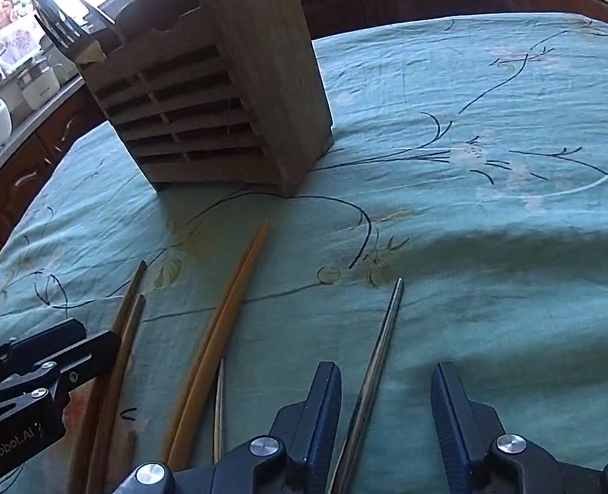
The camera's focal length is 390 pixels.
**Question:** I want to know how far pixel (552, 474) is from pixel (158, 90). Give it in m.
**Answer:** 0.24

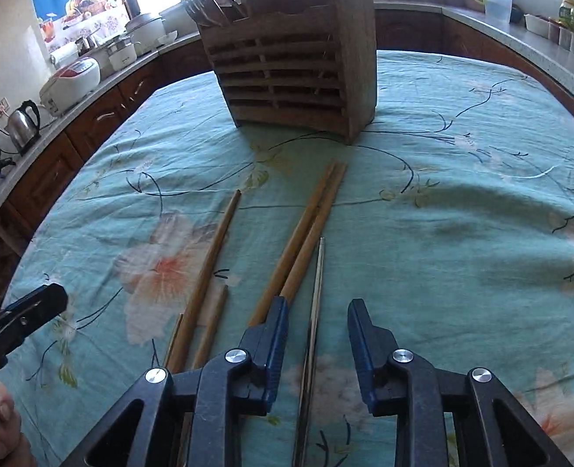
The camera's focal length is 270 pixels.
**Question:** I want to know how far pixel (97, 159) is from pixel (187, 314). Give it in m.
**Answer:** 0.38

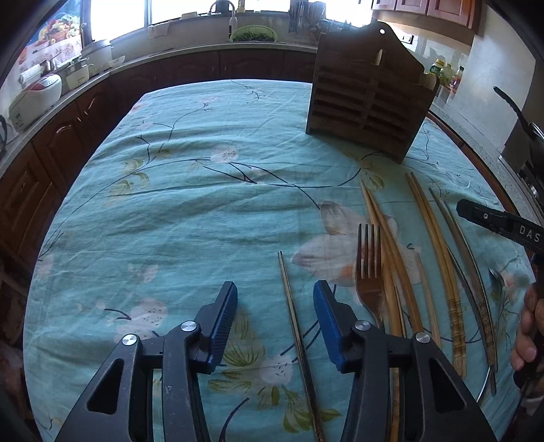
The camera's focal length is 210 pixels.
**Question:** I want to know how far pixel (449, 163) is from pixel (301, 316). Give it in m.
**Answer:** 0.40

